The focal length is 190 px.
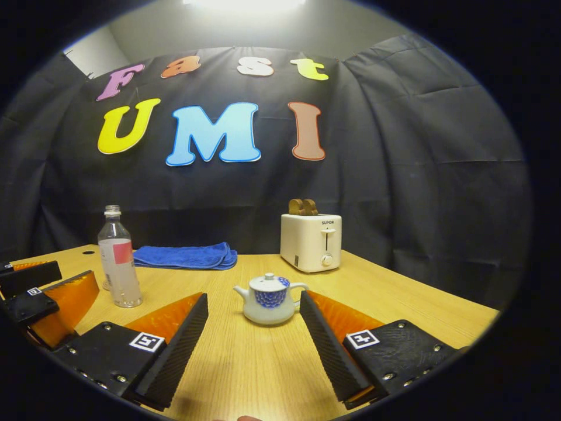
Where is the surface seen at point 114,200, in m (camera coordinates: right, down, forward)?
(-0.640, -0.050, 0.510)

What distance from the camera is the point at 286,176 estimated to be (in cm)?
67.7

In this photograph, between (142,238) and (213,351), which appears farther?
(142,238)

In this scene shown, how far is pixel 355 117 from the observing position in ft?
2.42

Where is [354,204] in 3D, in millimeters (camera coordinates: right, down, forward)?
(305, -29, 719)

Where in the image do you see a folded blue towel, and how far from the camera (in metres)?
(185, 256), 0.478 metres

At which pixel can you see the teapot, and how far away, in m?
[267, 298], 0.224 m

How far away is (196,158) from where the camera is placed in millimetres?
589

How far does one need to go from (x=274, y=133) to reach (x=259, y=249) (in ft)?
1.66

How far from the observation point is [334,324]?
97 millimetres

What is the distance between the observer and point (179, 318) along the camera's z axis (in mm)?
90

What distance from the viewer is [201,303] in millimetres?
120

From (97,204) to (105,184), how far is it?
0.10 meters

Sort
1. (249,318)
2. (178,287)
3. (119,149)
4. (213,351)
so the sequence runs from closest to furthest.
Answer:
(213,351)
(249,318)
(178,287)
(119,149)

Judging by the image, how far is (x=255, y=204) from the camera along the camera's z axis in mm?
645

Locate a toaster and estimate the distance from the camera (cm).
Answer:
(310, 241), 44.3 cm

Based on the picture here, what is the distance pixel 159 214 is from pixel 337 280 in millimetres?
618

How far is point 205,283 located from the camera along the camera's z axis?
366 millimetres

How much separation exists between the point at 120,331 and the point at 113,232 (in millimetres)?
240

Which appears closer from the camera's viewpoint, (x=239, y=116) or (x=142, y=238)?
(x=142, y=238)
